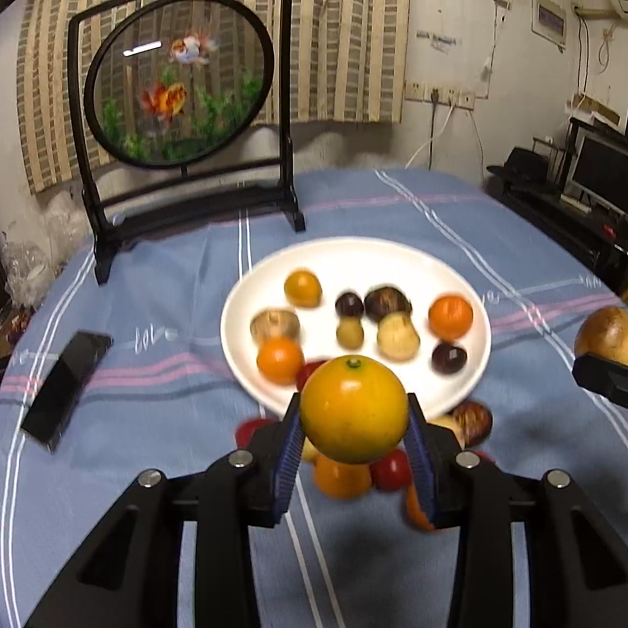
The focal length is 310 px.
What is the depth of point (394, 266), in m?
0.368
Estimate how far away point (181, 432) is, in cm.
21.5
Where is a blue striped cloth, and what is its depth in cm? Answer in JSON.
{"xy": [529, 263], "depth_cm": 40.9}
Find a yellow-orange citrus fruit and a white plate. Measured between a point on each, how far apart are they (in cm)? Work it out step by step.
Yellow-orange citrus fruit: pixel (354, 408), depth ≈ 8.9 cm
White plate: pixel (246, 304), depth ≈ 30.1 cm
Gap in the image plane ≈ 11.5 cm
Depth gap = 30.1 - 8.9 = 21.2 cm
Total distance = √(gap in the image plane² + depth gap²) = √(11.5² + 21.2²) = 24.1 cm
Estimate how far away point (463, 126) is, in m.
1.086
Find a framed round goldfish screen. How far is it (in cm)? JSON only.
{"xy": [180, 81], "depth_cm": 29.7}
